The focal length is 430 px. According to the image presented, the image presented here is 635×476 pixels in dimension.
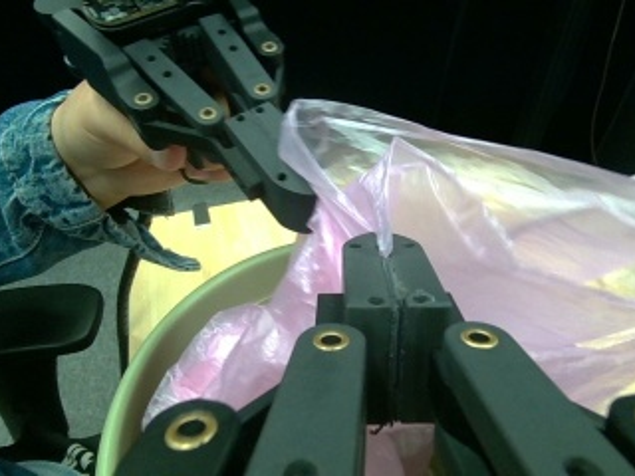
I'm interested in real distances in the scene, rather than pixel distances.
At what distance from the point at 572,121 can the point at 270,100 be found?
1724 millimetres

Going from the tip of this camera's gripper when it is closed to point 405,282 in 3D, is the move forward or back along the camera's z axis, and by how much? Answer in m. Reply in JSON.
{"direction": "back", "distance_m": 0.023}

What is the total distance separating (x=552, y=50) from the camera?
1.399m

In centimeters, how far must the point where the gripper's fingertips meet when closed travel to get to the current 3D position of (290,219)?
3.6

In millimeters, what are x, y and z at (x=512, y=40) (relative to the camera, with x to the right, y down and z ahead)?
(660, -667, 1410)

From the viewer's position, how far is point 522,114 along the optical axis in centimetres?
161.4

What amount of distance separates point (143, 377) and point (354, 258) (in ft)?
0.516

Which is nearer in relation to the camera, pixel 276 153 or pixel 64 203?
pixel 276 153

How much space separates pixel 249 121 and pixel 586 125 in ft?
5.705

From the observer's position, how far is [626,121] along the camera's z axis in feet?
4.705

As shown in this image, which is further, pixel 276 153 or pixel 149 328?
pixel 149 328

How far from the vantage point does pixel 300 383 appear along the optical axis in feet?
0.199

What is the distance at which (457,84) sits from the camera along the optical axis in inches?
58.37

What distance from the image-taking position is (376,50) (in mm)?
1329

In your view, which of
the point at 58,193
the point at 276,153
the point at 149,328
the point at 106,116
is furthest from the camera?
the point at 149,328

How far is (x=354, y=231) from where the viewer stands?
128 millimetres

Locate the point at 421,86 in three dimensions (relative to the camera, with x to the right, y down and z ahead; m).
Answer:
(0.356, -0.518, 1.450)

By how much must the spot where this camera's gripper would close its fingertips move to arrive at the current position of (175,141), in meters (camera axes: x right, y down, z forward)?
(-0.066, -0.041, 0.045)

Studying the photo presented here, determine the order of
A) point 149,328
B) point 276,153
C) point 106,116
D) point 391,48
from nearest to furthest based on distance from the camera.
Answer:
point 276,153
point 106,116
point 149,328
point 391,48

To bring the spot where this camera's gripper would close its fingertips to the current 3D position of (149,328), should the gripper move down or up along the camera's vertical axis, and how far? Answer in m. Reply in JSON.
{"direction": "down", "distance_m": 0.089}

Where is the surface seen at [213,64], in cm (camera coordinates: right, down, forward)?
(-4.3, -7.1, 18.0)

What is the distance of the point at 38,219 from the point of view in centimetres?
27.6

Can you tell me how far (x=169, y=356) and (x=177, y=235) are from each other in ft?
1.274

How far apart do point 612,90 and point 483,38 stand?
1.595 ft

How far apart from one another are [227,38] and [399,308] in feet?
0.455

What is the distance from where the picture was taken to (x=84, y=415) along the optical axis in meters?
1.094
